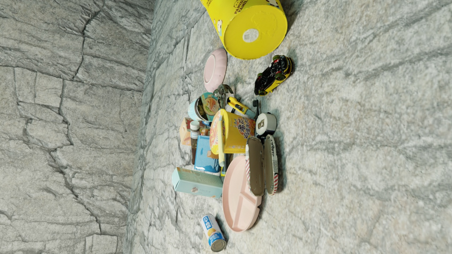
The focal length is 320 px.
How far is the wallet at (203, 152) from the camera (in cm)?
119.0
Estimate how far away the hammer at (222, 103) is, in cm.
111.8
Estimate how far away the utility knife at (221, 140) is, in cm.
91.4
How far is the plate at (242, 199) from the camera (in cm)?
97.4
